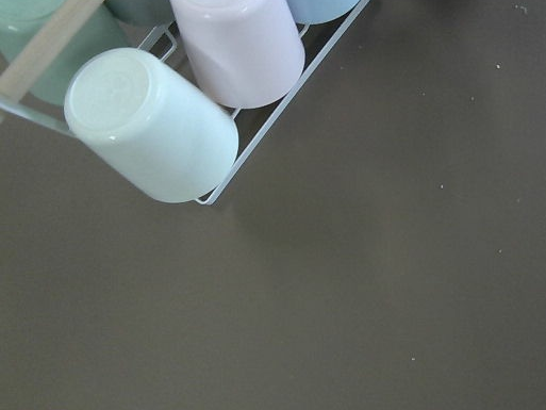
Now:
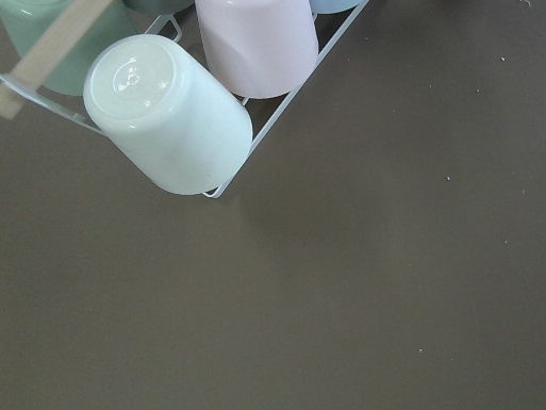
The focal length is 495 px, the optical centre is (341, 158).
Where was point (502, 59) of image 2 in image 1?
[498, 66]
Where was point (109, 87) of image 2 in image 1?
[87, 100]
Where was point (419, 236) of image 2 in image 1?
[410, 246]
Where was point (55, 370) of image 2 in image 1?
[52, 373]
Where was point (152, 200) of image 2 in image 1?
[147, 208]
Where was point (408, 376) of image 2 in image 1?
[397, 388]
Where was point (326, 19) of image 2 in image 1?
[318, 29]
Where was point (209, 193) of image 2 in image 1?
[201, 200]
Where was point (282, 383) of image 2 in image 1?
[271, 392]
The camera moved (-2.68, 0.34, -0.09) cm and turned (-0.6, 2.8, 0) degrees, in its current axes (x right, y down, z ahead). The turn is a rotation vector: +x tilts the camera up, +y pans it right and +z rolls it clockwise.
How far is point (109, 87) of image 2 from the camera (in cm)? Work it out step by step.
Same point in image 1: (87, 100)
Lens distortion: small
With the camera's turn undone = (87, 100) rotated by (0.6, -2.8, 0) degrees = (55, 93)
Shift in x = 55 - 109 = -54 px
Pixels from centre = 55 - 341 = -286 px
Depth = (focal length · move right - pixels from centre · move ahead) / shift = (495 · (-2.68) - (-286) · (-0.09)) / (-54) = (-1326.6 - 25.74) / (-54) = -1352.34 / (-54) = 25.0 cm
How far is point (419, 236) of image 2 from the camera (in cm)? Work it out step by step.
Same point in image 1: (410, 246)
Lens distortion: small
With the camera's turn undone = (410, 246) rotated by (0.6, -2.8, 0) degrees = (385, 240)
Shift in x = 385 - 419 = -34 px
Pixels from centre = 385 - 341 = 44 px
Depth = (focal length · move right - pixels from centre · move ahead) / shift = (495 · (-2.68) - 44 · (-0.09)) / (-34) = (-1326.6 - (-3.96)) / (-34) = -1322.64 / (-34) = 38.9 cm
